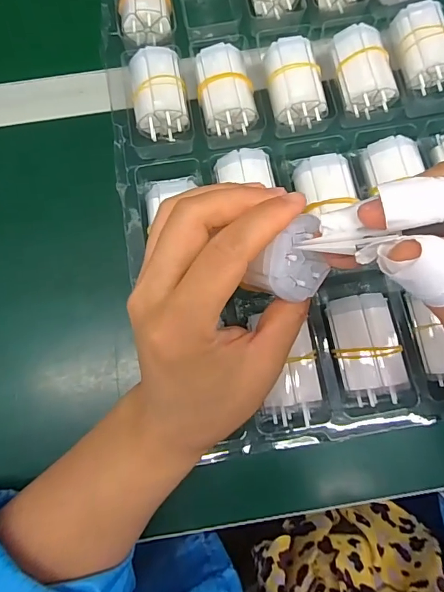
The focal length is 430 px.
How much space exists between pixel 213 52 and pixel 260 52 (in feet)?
0.128

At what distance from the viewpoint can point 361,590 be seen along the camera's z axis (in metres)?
0.264

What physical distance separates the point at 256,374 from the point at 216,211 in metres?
0.074

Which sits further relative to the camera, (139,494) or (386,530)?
(386,530)

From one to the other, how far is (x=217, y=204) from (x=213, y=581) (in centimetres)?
22.4

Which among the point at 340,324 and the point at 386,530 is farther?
the point at 386,530

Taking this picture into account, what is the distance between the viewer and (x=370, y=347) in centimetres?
26.3

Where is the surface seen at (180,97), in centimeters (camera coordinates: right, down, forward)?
(-3.0, -14.3, 28.7)

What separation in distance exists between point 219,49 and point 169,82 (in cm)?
4.5

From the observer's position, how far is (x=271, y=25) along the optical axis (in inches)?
12.88

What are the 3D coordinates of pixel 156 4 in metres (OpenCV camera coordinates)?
(-0.050, -0.225, 0.296)

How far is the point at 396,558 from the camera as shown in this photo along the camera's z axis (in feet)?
0.952

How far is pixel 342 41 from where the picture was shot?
295 mm

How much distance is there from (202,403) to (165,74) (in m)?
0.228

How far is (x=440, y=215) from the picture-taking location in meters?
0.142

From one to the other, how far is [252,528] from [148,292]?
218 millimetres

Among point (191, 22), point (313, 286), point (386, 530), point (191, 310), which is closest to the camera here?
point (191, 310)

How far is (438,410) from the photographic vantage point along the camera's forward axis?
0.271 metres

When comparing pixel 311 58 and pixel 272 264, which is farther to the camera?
pixel 311 58

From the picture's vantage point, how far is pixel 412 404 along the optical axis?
0.269 meters

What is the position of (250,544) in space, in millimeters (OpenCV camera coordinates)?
(18, 158, 310)

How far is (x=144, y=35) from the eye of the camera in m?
0.317

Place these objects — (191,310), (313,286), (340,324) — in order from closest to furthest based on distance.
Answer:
(191,310)
(313,286)
(340,324)
